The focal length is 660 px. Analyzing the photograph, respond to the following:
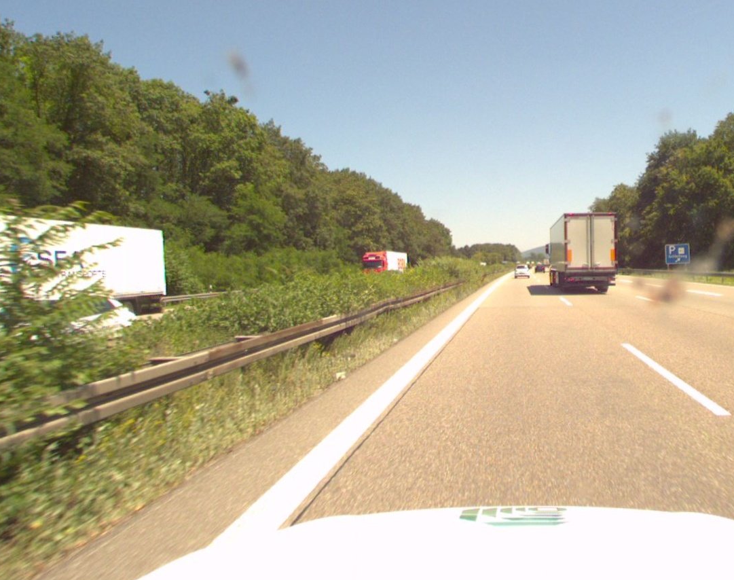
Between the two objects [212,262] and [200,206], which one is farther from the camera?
[200,206]

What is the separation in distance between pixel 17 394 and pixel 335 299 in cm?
786

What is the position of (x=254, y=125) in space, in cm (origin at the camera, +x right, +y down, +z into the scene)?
(-1237, -1933, 8174)

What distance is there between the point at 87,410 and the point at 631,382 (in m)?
5.80

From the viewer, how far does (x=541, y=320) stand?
1735 centimetres

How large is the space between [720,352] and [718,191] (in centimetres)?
7040

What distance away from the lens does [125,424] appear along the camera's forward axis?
19.8 feet

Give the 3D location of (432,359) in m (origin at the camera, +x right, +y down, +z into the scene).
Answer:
(1.13, 1.10, 10.72)

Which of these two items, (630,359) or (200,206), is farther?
(200,206)

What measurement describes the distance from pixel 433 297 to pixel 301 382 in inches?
652

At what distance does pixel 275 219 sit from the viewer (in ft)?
238

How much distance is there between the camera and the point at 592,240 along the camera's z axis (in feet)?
97.7

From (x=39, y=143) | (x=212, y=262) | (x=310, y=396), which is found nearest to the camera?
(x=310, y=396)

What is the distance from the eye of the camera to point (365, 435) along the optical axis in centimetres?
621

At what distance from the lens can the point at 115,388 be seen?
18.9 ft

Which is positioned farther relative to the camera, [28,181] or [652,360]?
[28,181]

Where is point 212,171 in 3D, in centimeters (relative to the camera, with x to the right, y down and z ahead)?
(-1647, -1330, 7908)

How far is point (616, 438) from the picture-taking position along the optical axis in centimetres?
542

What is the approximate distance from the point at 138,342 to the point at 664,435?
450 centimetres

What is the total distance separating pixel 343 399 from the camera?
25.8 feet

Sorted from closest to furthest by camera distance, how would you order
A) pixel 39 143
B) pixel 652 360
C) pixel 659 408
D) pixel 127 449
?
pixel 127 449
pixel 659 408
pixel 652 360
pixel 39 143

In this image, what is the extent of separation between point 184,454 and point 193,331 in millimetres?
4704

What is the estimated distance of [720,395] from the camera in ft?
22.2
